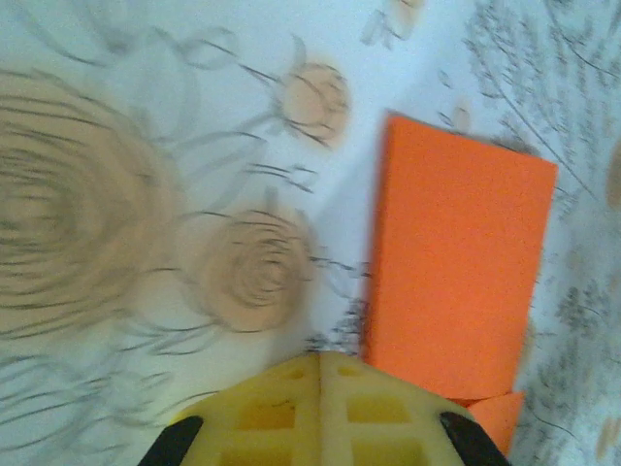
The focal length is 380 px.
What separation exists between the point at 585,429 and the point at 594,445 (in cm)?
3.6

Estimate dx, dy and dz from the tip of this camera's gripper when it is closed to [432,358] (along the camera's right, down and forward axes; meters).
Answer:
(0.033, 0.003, 0.018)

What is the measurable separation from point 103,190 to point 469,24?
0.115 meters

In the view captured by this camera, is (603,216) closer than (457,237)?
No

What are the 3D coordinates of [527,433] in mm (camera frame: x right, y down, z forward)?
(112, 104, 195)

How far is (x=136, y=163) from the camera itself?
0.208 ft

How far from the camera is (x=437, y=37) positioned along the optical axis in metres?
0.107

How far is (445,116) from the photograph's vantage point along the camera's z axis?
11.5 cm

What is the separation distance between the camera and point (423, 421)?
0.199ft

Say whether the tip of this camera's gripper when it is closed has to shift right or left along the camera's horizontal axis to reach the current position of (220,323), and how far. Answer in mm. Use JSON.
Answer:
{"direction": "left", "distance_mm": 21}

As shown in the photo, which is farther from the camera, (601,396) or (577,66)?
(601,396)

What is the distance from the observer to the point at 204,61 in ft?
0.224

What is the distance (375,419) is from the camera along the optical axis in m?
0.073

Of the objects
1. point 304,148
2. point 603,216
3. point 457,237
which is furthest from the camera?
point 603,216

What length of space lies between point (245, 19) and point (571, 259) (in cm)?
20.7

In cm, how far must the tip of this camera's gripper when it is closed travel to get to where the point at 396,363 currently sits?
2.4

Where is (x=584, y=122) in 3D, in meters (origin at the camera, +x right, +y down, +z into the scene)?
(0.135, -0.055, 0.186)

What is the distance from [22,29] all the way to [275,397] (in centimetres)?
7.1

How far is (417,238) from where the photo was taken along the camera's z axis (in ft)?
0.319

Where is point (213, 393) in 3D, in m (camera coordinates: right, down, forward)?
(-0.020, 0.032, 0.075)

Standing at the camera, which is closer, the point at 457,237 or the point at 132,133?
the point at 132,133

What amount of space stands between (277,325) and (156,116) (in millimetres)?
50

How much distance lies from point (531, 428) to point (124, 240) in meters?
0.224

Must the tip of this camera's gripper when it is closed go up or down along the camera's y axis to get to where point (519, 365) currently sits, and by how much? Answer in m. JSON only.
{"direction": "down", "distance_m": 0.028}

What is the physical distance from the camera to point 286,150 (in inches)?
3.21

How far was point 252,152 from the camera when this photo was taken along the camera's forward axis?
3.02 inches

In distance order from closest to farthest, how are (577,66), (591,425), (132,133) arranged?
1. (132,133)
2. (577,66)
3. (591,425)
